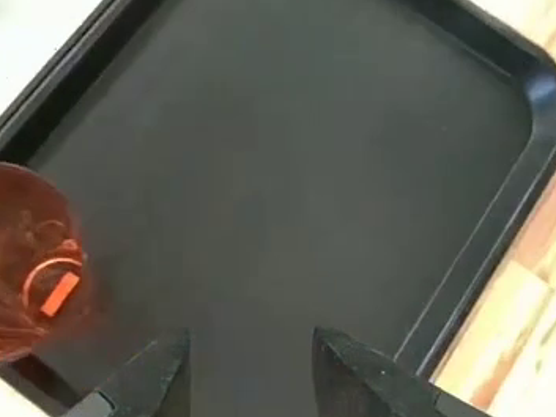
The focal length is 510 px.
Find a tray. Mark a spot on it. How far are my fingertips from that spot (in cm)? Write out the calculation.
Where the fingertips would meet: at (259, 351), depth ≈ 11.0 cm
Tray: at (293, 129), depth ≈ 41.1 cm
Ahead = object depth - fingertip depth = 41.1 - 11.0 = 30.1 cm
Right of the fingertips ≈ 5.6 cm
Down from the fingertips ≈ -12.6 cm
Total distance = sqrt(ahead^2 + right^2 + down^2) = sqrt(30.1^2 + 5.6^2 + (-12.6)^2) = 33.1 cm
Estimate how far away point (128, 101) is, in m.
0.406
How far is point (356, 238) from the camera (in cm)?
39.9
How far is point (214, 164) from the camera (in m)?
0.402
